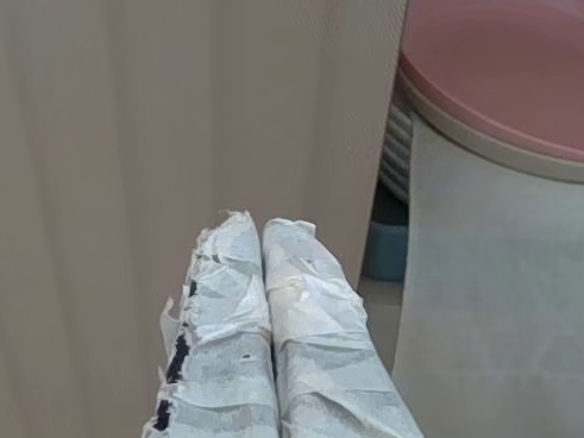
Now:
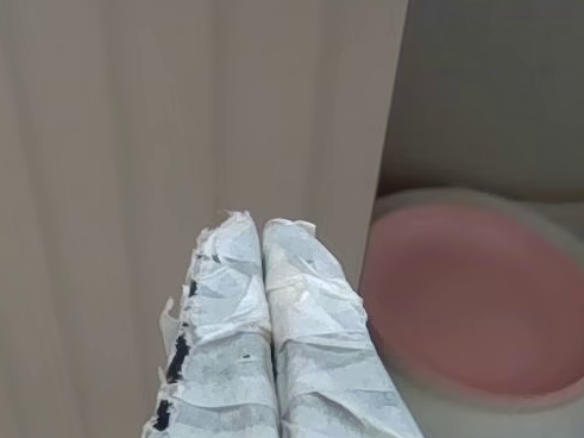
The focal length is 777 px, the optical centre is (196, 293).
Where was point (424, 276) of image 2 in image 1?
[477, 51]
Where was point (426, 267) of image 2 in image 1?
[480, 41]
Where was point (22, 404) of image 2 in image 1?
out of view
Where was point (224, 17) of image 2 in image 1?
out of view
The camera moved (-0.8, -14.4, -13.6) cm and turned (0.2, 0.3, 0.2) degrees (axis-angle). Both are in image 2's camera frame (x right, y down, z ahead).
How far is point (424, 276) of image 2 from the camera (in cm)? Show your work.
Match in image 1: (477, 51)
Lens distortion: small
Without the rotation = (477, 51) rotated by (-0.2, -0.3, -0.2) degrees = (471, 53)
Parallax in y = 53 − 276 = -223 px
Pixels from centre = 53 − 293 = -240 px
Depth = (focal length × move down − pixels from centre × move ahead) / parallax = (777 × (-14.4) − (-240) × (-13.6)) / (-223) = (-11188.8 − 3264) / (-223) = -14452.8 / (-223) = 64.8 cm
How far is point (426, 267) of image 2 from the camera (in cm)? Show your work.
Match in image 1: (480, 41)
Lens distortion: small
Without the rotation = (480, 41) rotated by (-0.2, -0.3, -0.2) degrees = (474, 43)
Parallax in y = 43 − 267 = -224 px
Pixels from centre = 43 − 293 = -250 px
Depth = (focal length × move down − pixels from centre × move ahead) / parallax = (777 × (-14.4) − (-250) × (-13.6)) / (-224) = (-11188.8 − 3400) / (-224) = -14588.8 / (-224) = 65.1 cm
